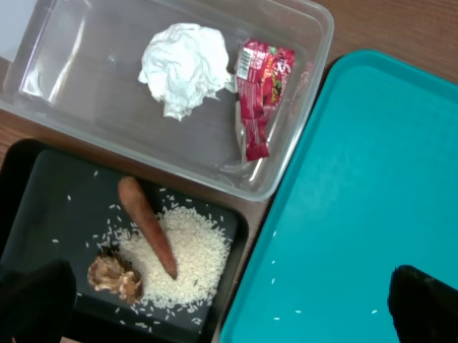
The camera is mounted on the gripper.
Checking: how far is the brown sausage located at (134, 201) from my camera right now in mm? Answer: 359 millimeters.
Please say if the brown sausage located at (134, 201) is on the left or right of the tool. Answer: Left!
Left/right offset of the teal tray located at (418, 186) with respect to the end effector in mm? Answer: Close to 223 millimeters to the right.
Guess how far the teal tray located at (418, 186) is from the lens. In mm, please. Answer: 397 millimeters or so.
Sideways distance, fingertips to the black tray located at (33, 216) in mm? Answer: For the black tray located at (33, 216): 234 millimeters to the left.
Along the approach direction, how far must the gripper still advance to reach the black tray located at (33, 216) in mm? Answer: Something like 243 millimeters.
